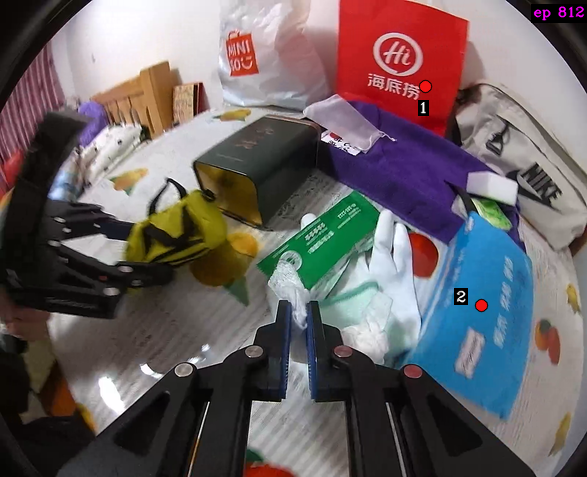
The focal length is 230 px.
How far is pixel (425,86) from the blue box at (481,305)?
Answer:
A string stretched from pixel (425,86) to the blue box at (481,305) would measure 14.2 in.
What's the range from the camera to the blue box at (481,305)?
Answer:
The image puts the blue box at (481,305) at a depth of 4.1 in.
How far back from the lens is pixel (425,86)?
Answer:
Along the camera's viewing axis, pixel (425,86) is 10.3 in out.
